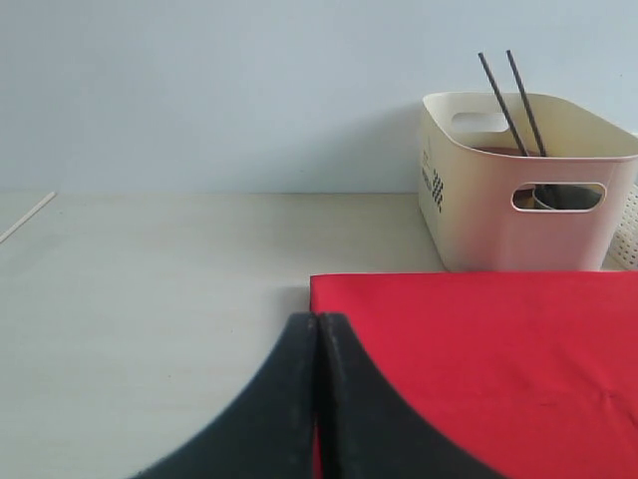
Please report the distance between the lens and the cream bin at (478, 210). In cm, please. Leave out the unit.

45.8

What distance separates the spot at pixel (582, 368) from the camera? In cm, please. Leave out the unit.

37.8

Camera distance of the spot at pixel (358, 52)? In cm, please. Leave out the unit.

60.8

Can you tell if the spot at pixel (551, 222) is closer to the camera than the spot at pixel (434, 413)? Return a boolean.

false

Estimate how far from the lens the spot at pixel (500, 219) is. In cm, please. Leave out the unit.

45.0

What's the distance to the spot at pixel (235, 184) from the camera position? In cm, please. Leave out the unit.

69.6

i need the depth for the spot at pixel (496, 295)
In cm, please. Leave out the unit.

45.5

